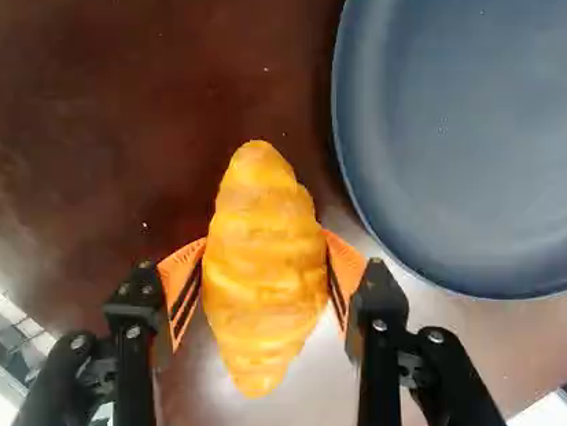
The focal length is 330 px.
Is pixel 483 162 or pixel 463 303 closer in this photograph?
pixel 483 162

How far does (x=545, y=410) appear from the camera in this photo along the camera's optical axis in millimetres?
1510

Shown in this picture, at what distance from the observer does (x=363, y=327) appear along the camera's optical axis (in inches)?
5.08

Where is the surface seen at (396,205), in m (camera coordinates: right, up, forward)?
(0.064, 0.005, 0.193)

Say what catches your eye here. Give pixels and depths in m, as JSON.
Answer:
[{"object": "golden croissant", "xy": [262, 296], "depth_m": 0.150}, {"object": "empty dark blue plate", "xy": [538, 57], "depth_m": 0.183}]

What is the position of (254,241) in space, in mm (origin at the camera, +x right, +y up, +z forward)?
(-13, -12, 149)

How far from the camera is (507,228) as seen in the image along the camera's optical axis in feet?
0.706

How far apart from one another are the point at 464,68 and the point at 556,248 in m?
0.136

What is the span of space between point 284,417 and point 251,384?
0.289 feet

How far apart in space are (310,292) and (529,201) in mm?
157

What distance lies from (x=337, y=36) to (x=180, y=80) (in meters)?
0.078

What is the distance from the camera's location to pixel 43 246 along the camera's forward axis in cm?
17.0

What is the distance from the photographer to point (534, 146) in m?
0.201

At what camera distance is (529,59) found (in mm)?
183

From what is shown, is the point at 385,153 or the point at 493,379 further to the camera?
the point at 493,379

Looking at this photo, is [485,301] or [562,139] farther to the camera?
[485,301]

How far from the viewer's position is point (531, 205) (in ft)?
0.701

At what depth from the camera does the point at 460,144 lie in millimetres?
192
